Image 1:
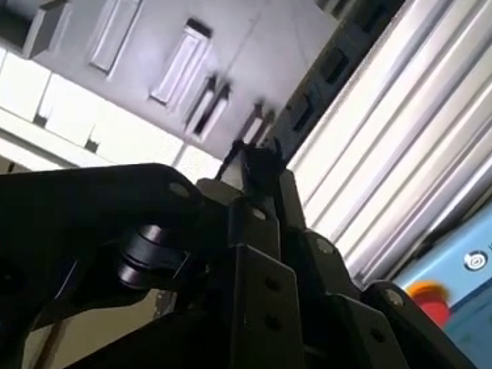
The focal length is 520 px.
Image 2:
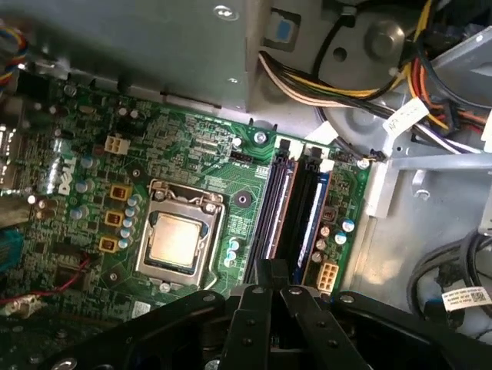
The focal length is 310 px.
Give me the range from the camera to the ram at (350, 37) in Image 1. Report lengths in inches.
roughly 5.7 inches
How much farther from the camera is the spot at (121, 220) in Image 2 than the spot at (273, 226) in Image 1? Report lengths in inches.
3.3 inches
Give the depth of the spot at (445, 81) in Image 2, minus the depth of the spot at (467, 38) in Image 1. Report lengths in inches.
-6.7 inches
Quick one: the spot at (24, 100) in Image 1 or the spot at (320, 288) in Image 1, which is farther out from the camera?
the spot at (24, 100) in Image 1
